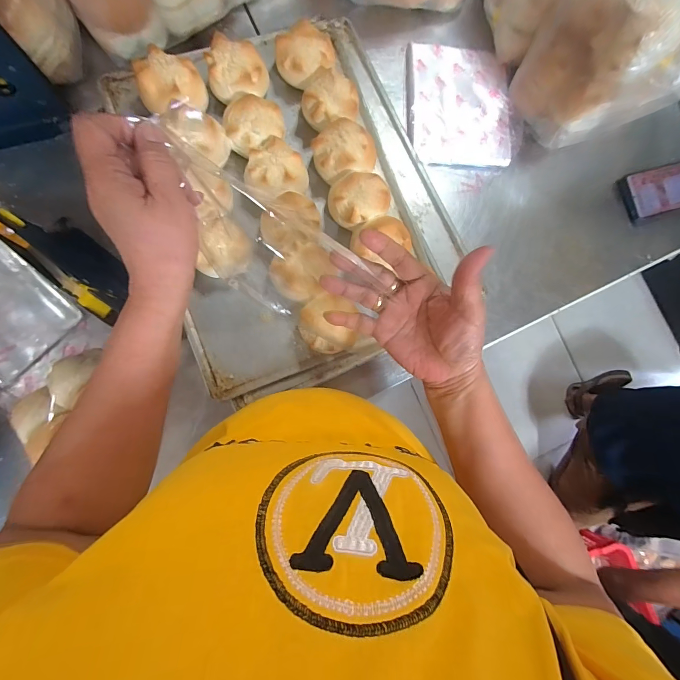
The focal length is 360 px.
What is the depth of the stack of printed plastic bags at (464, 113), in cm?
54.5
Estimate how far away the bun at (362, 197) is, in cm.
46.7
